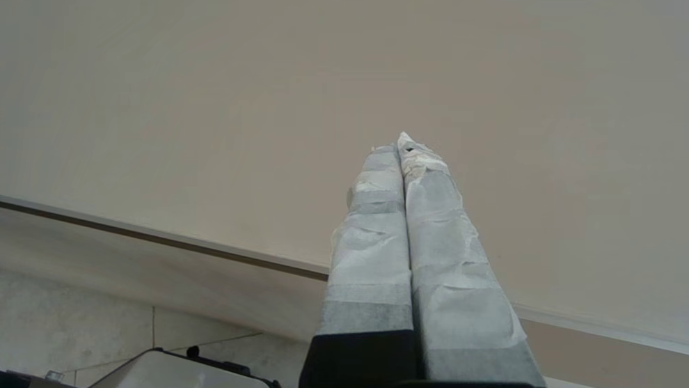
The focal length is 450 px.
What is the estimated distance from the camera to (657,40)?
283mm

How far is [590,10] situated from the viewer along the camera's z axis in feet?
0.959

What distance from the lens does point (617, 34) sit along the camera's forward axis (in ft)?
0.943

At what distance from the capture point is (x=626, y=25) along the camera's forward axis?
288 mm

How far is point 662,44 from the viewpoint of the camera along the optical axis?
0.928 ft

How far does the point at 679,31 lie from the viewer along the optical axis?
11.15 inches
